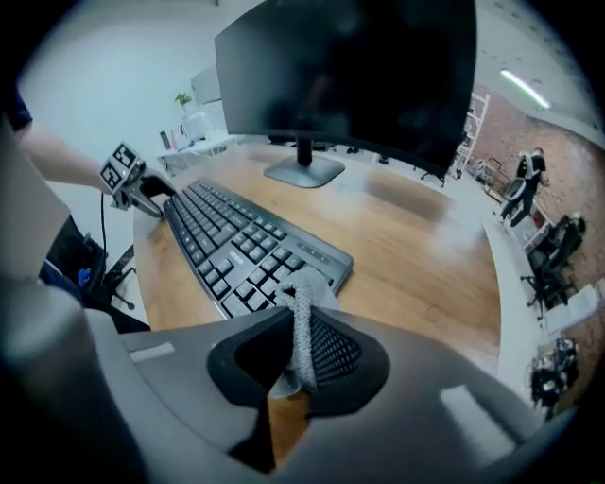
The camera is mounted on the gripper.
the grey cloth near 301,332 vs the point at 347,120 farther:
point at 347,120
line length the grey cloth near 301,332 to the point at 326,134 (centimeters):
31.0
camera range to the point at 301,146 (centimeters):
32.5
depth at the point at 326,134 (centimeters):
24.1
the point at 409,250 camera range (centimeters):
18.2
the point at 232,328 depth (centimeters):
6.0
